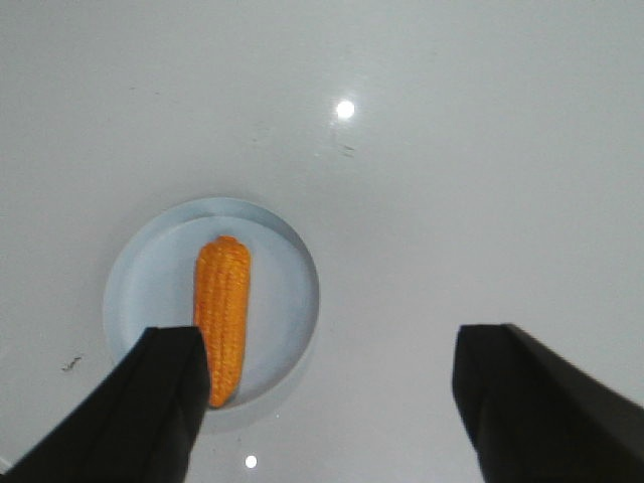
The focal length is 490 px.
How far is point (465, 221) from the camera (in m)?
0.461
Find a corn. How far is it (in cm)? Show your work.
Pixel: (222, 271)
Edge pixels: (216, 407), (224, 236)
Size in pixels = √((224 − 216)² + (407 − 236)²) = 171 px
Physical size ≈ 13.7 cm
Depth = focal length × physical size / size in pixels = 490 × 13.7 / 171 = 39.3 cm
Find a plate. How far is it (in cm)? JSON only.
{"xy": [148, 291], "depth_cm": 43.9}
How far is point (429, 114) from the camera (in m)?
0.487
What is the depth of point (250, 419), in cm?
41.6
